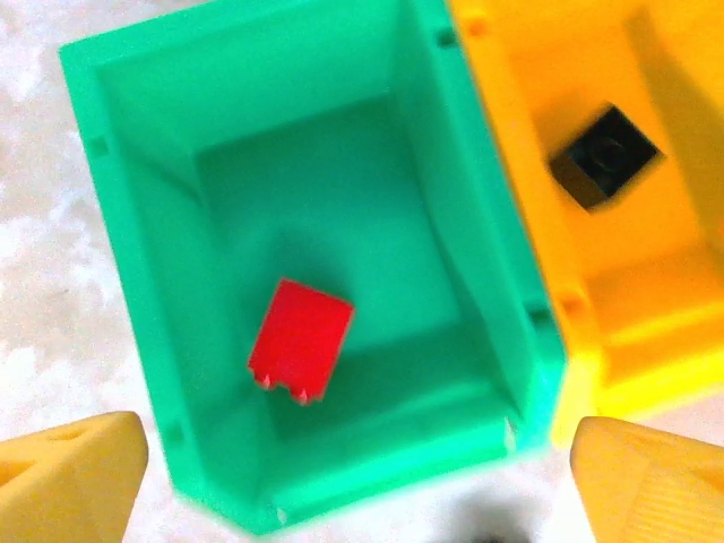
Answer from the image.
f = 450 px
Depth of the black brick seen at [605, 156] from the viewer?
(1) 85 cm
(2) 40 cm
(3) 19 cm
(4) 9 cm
(3) 19 cm
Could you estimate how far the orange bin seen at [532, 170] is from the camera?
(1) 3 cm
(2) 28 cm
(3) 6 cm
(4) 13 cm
(4) 13 cm
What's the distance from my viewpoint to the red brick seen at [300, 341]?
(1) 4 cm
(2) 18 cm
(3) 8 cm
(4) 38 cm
(2) 18 cm
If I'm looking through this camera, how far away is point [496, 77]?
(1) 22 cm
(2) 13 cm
(2) 13 cm
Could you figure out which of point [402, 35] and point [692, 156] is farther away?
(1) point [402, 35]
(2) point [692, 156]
(2) point [692, 156]
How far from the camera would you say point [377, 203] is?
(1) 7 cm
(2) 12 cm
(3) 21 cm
(3) 21 cm
